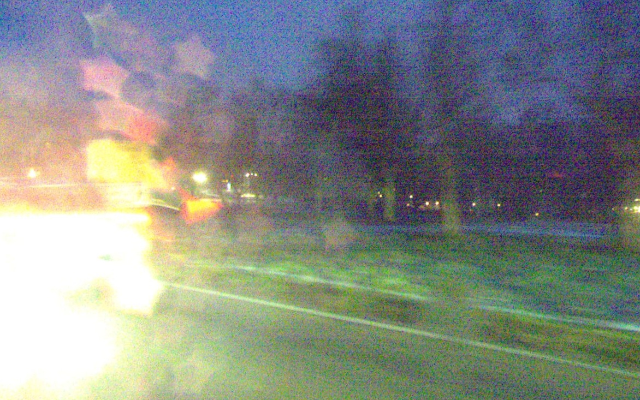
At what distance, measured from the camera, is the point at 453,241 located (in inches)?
585

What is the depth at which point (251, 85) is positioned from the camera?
40.9 meters

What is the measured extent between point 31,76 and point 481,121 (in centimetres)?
1208

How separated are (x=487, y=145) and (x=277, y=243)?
21.5ft

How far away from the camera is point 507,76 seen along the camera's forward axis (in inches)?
527

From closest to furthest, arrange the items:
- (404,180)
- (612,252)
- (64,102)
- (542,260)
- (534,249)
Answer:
(542,260), (612,252), (534,249), (64,102), (404,180)

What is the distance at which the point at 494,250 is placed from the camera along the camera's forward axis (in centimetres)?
1292

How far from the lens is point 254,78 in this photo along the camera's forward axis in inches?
1566

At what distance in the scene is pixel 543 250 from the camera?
12.4 m

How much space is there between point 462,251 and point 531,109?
3847 millimetres

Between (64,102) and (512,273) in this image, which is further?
(64,102)

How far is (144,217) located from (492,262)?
6839 millimetres

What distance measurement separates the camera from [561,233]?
17.5 m

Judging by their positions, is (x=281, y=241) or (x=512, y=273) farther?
(x=281, y=241)

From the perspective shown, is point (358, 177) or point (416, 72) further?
point (358, 177)

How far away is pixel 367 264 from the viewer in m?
10.6

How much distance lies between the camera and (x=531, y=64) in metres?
12.9

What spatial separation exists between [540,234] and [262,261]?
989 cm

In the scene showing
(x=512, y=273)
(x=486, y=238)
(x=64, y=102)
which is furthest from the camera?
(x=486, y=238)

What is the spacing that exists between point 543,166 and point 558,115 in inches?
65.6

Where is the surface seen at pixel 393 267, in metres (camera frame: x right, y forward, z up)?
(1.40, 10.24, -1.23)

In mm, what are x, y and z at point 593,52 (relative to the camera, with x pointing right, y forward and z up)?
(6316, 12042, 3299)

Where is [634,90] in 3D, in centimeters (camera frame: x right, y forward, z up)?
(739, 1220, 250)
